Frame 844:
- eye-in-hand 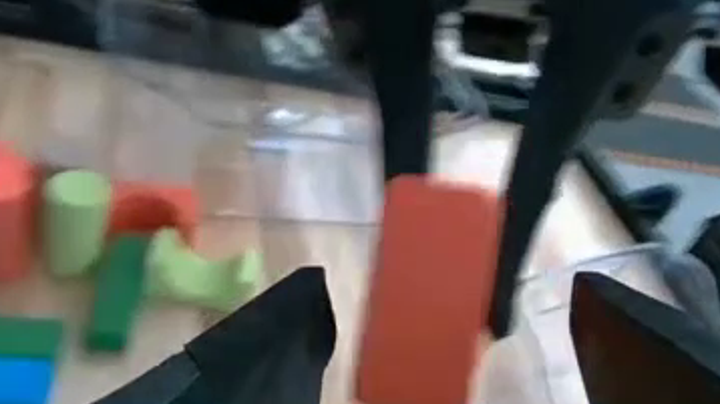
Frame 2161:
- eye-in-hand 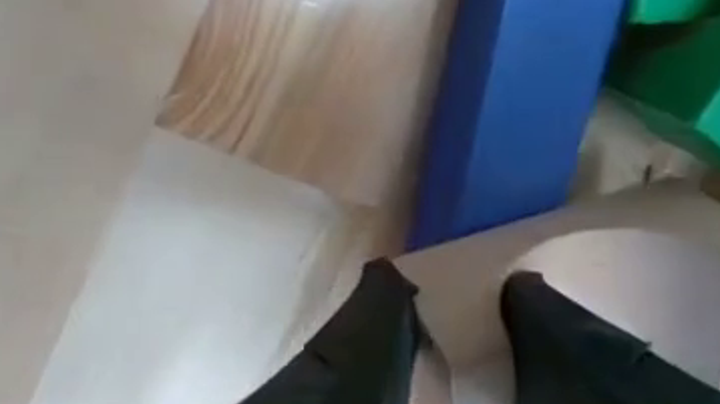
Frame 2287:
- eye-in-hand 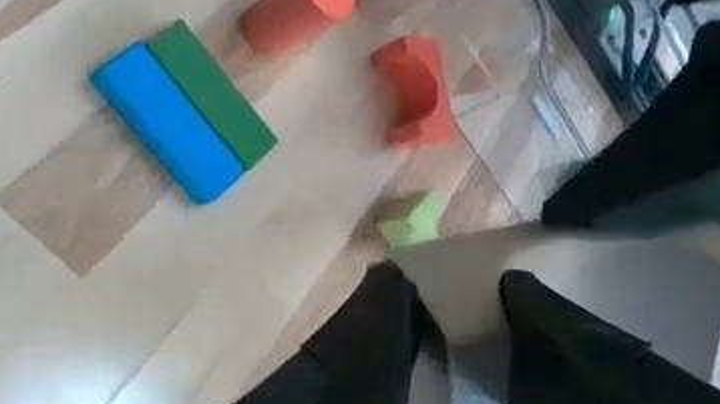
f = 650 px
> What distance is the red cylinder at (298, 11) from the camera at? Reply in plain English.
The scene depth at the red cylinder at (298, 11) is 307 mm.
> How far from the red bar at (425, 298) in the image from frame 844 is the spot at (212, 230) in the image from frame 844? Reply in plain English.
Going straight from the spot at (212, 230) in the image from frame 844 to the red bar at (425, 298) in the image from frame 844 covers 353 mm.
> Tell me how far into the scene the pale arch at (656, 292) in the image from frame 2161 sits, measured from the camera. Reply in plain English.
The scene depth at the pale arch at (656, 292) in the image from frame 2161 is 113 mm.
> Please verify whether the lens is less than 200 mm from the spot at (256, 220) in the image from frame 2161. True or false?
true
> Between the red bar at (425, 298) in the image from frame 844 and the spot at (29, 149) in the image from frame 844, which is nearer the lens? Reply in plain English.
The spot at (29, 149) in the image from frame 844 and the red bar at (425, 298) in the image from frame 844 differ in depth, and the closer of them is the red bar at (425, 298) in the image from frame 844.
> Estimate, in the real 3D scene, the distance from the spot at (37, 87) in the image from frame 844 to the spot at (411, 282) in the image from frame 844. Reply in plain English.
The actual distance between the spot at (37, 87) in the image from frame 844 and the spot at (411, 282) in the image from frame 844 is close to 476 mm.
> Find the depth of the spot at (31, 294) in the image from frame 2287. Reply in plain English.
The spot at (31, 294) in the image from frame 2287 appears at a camera distance of 262 mm.
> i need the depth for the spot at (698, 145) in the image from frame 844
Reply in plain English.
The depth of the spot at (698, 145) in the image from frame 844 is 3263 mm.
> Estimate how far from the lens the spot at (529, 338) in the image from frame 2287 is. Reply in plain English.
The spot at (529, 338) in the image from frame 2287 sits 87 mm from the camera.
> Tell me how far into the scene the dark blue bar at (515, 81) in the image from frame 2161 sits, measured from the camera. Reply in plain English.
The dark blue bar at (515, 81) in the image from frame 2161 sits 107 mm from the camera.
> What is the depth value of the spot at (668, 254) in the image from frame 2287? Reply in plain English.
Seen from the camera, the spot at (668, 254) in the image from frame 2287 lies at a depth of 119 mm.
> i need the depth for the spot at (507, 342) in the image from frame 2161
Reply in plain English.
Along the camera's viewing axis, the spot at (507, 342) in the image from frame 2161 is 99 mm out.
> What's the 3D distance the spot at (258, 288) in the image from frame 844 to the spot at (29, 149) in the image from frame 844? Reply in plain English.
The distance from the spot at (258, 288) in the image from frame 844 to the spot at (29, 149) in the image from frame 844 is 185 mm.
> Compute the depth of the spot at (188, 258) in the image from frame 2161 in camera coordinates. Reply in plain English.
From where the picture was taken, the spot at (188, 258) in the image from frame 2161 is about 118 mm away.
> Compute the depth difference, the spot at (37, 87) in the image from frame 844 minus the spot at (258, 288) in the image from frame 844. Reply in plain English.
Behind the spot at (258, 288) in the image from frame 844, at a greater camera distance, sits the spot at (37, 87) in the image from frame 844, by 81 mm.
